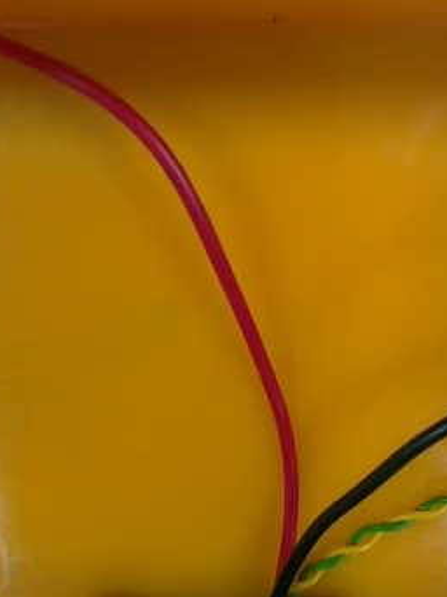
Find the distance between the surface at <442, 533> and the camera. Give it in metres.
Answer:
0.098 metres.
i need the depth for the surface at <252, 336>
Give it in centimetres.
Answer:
8.8 centimetres.
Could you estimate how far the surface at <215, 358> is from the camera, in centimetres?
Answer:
9.1 centimetres.
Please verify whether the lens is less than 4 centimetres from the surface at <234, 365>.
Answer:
No.
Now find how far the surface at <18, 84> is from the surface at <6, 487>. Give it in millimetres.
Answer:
55 millimetres.
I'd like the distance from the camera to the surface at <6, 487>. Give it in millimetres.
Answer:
98 millimetres.
